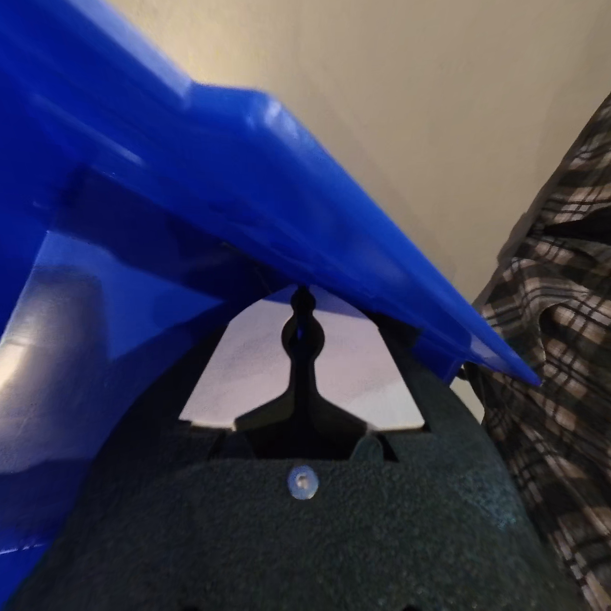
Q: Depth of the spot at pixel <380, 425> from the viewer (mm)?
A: The depth is 64 millimetres.
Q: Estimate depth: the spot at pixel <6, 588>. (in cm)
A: I'd say 12.3 centimetres.
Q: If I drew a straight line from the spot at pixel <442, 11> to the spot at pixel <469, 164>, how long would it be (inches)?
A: approx 4.1 inches
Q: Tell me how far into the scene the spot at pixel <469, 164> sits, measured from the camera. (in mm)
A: Roughly 218 millimetres from the viewpoint.
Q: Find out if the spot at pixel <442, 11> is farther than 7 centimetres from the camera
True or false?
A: True
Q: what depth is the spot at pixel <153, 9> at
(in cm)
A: About 9.1 centimetres from the camera.
